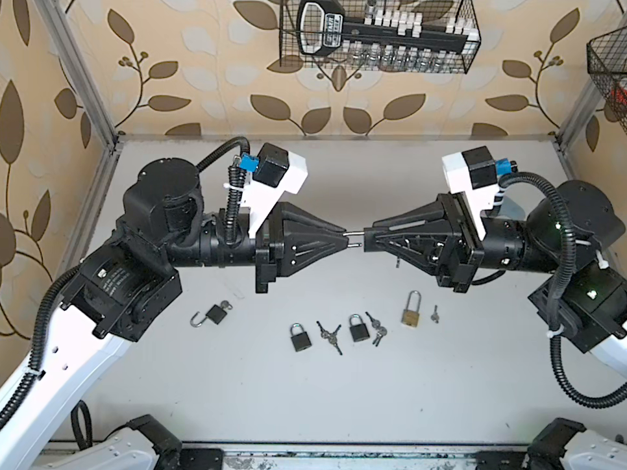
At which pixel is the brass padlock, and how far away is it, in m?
(409, 317), 0.919 m
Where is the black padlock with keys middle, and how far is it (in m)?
(357, 331), 0.907 m
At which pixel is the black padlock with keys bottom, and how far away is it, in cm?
(301, 341), 89.3 cm
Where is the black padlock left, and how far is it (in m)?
(215, 314), 0.934 m
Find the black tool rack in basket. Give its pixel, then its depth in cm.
(324, 26), 86.1 cm
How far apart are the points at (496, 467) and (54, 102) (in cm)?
109.2
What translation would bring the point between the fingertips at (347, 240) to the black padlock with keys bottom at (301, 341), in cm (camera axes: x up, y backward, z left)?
-22.9, -36.7, 5.6
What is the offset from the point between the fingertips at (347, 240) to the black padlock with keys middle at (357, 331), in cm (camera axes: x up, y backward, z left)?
-21.5, -38.0, -5.1
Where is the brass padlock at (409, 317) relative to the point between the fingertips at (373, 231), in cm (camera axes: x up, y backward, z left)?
-20.3, -39.6, -12.3
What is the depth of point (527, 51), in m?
1.069
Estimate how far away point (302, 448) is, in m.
0.783
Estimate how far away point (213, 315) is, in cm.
93.0
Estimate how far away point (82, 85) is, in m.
1.131
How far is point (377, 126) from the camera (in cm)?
124.5
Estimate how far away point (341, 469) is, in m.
0.761
